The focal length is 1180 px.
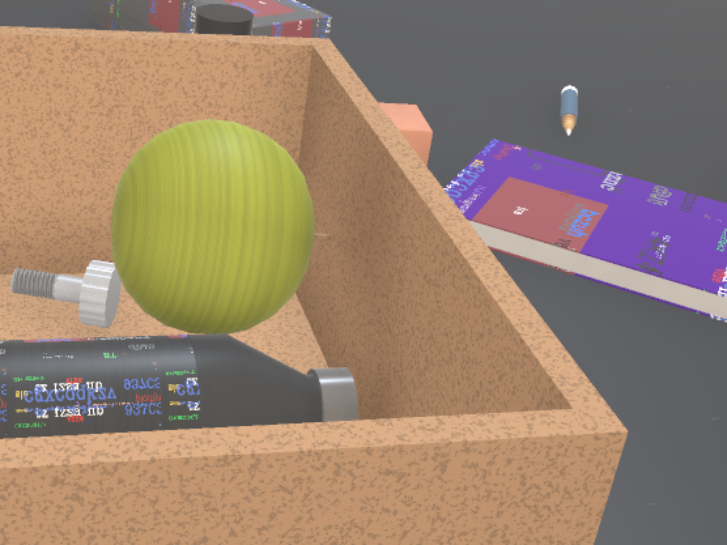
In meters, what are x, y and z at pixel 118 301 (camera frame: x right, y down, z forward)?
(-0.111, 0.013, 0.531)

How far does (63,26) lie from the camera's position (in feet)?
2.882

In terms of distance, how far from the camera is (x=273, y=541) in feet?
0.937

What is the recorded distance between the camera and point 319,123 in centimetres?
52.7

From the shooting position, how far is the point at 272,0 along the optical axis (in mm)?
835

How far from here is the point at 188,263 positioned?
404 millimetres

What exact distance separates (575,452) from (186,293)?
164 mm

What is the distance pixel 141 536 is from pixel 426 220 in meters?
0.168

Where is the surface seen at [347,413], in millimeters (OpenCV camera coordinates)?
(-6, 51, 429)

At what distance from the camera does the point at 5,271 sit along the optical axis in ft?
1.800

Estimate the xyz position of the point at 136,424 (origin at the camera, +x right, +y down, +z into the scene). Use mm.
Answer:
(-76, 51, 391)

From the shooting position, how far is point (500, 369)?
34.8 centimetres

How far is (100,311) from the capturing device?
50.6 cm

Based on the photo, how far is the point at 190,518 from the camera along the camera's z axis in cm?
27.5
